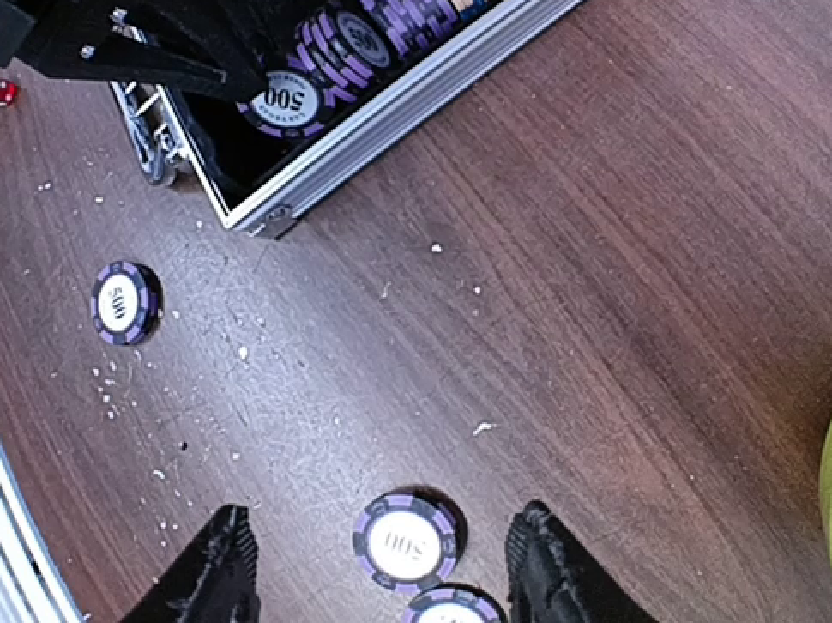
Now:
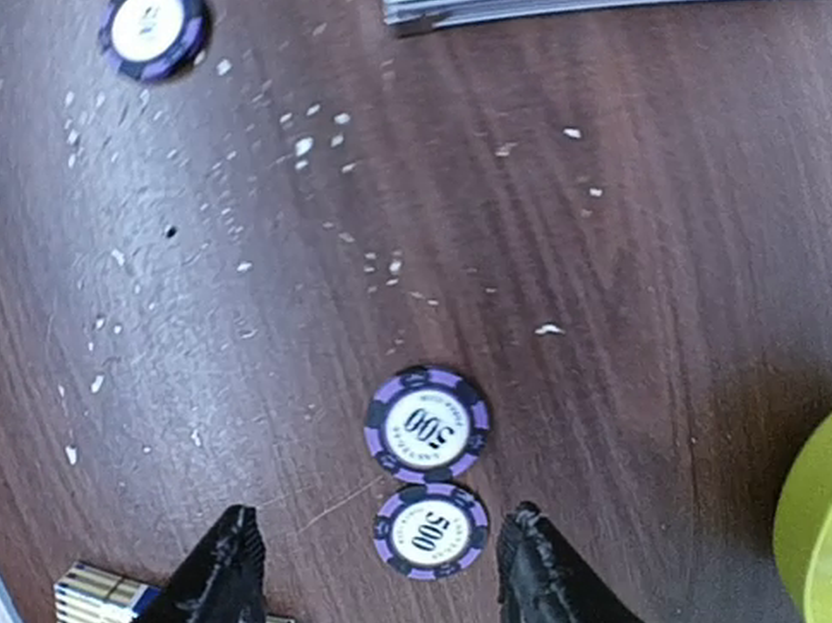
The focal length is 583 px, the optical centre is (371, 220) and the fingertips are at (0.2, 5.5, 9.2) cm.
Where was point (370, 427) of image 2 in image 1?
[359, 555]
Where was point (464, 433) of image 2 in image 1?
[435, 541]
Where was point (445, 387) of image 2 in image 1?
[403, 507]
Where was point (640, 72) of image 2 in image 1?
[479, 159]
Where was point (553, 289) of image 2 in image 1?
[472, 391]
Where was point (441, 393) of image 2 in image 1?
[403, 513]
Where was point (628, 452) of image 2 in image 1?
[618, 512]
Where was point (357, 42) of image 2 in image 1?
[250, 255]
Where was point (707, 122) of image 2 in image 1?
[566, 165]
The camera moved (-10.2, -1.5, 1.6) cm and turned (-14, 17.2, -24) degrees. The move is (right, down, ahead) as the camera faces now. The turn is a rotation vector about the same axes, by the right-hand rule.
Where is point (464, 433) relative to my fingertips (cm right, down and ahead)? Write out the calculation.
Same point in image 1: (435, 541)
Lens distortion: noticeable, but triangulation still works here
With the camera's turn undone = (435, 541) rotated by (14, -17.2, 24) degrees = (163, 349)
Shift in x = 163 - 464 = -301 px
Pixels from centre = 163 - 371 = -208 px
Depth = (focal length * move right - pixels from centre * move ahead) / shift = (583 * (-10.2) - (-208) * 1.6) / (-301) = (-5946.6 - (-332.8)) / (-301) = -5613.8 / (-301) = 18.7 cm
Right of the camera: about 3.1 cm
Down from the camera: about 7.2 cm
From the fingertips = (right, down, depth) - fingertips = (3.1, 7.2, 18.7) - (0.2, 5.5, 9.2) = (2.9, 1.7, 9.5) cm
Between the fingers? no
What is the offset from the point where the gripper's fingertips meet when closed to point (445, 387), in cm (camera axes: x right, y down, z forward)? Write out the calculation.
Same point in image 1: (403, 507)
Lens distortion: noticeable, but triangulation still works here
With the camera's turn undone = (403, 507) rotated by (14, -17.2, 24) degrees = (145, 312)
Shift in x = 145 - 445 = -300 px
Pixels from centre = 145 - 371 = -226 px
Depth = (focal length * move right - pixels from centre * move ahead) / shift = (583 * (-10.2) - (-226) * 1.6) / (-300) = (-5946.6 - (-361.6)) / (-300) = -5585 / (-300) = 18.6 cm
Right of the camera: about 2.4 cm
Down from the camera: about 5.5 cm
From the fingertips = (right, down, depth) - fingertips = (2.4, 5.5, 18.6) - (0.2, 5.5, 9.2) = (2.2, 0.0, 9.4) cm
Between the fingers? no
